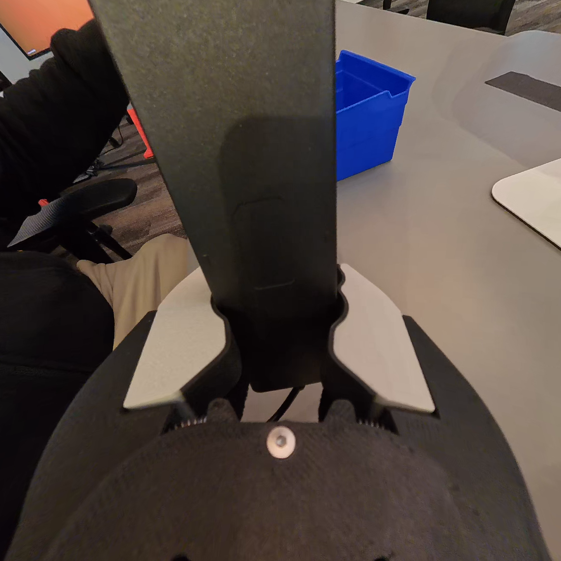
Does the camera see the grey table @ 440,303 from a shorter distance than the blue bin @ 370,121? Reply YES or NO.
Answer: YES.
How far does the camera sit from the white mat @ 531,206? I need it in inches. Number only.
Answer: 10.1
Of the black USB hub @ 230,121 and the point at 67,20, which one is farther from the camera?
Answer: point at 67,20
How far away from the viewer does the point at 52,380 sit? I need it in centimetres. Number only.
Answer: 22.8
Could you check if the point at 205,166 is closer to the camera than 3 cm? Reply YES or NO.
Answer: NO.
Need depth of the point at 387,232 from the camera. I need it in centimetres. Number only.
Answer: 29.3
